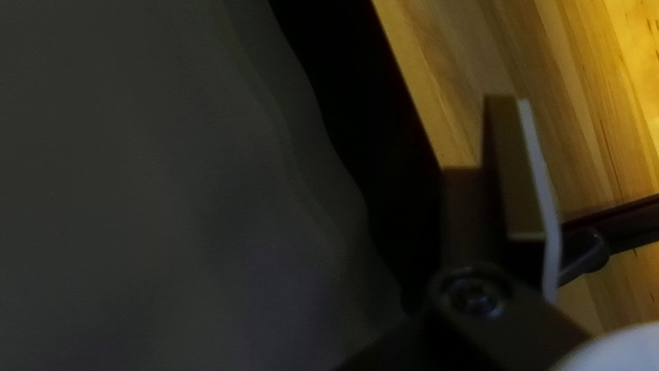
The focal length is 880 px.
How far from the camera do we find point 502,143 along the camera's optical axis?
0.409 feet

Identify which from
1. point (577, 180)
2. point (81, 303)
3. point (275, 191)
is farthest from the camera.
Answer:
point (275, 191)

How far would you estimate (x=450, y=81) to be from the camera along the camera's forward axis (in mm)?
492

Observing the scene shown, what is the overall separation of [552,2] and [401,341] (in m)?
0.394

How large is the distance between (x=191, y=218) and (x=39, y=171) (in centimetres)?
10.1

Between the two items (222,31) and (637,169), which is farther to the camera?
(222,31)

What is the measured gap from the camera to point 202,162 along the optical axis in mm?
533

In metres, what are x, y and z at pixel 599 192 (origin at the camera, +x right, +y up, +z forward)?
(0.156, -0.004, 0.496)

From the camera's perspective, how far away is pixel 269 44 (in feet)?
2.047

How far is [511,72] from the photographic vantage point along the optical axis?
0.483m

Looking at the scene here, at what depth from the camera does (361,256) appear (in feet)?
2.131

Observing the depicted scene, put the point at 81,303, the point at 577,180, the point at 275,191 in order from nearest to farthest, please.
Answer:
1. the point at 81,303
2. the point at 577,180
3. the point at 275,191

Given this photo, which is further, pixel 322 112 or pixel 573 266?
pixel 322 112

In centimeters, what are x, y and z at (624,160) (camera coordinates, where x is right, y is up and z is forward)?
(16.8, 1.4, 48.6)

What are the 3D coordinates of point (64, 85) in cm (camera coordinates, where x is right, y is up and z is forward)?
(-13.4, 5.1, 46.0)

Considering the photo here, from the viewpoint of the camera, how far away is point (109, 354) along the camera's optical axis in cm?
43.4

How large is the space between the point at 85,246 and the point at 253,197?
0.143 metres

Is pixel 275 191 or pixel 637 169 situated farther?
pixel 275 191

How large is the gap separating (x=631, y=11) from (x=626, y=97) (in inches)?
1.88

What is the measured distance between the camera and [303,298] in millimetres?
577

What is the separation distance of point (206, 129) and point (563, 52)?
0.218 meters

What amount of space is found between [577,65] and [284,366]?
0.248 metres

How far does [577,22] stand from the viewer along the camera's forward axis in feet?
1.526
